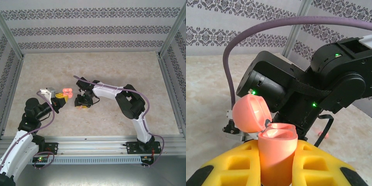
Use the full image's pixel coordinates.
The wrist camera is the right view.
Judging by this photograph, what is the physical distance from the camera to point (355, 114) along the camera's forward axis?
65.2cm

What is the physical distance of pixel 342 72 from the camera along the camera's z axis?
0.567ft

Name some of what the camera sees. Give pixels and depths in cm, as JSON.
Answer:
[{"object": "charging case", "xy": [276, 155], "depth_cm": 7.3}]

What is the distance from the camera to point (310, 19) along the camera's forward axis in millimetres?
134

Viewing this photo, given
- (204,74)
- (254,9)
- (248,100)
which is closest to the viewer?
(248,100)

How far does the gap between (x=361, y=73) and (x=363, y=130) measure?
482 millimetres

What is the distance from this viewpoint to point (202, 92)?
1.417ft

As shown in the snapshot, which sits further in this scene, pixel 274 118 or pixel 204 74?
pixel 204 74

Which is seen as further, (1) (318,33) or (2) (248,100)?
(1) (318,33)

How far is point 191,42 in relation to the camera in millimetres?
555

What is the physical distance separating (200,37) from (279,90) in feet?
1.708

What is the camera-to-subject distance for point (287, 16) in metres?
0.824

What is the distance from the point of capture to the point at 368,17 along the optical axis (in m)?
0.677

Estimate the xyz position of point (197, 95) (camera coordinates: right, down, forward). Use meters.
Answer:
(-0.227, 0.007, 0.416)

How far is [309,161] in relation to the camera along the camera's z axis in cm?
7.2

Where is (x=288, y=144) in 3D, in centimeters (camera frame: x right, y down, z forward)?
(0.5, 2.5, 7.4)

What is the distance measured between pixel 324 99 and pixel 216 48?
0.593 metres

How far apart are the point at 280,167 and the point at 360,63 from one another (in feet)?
0.476
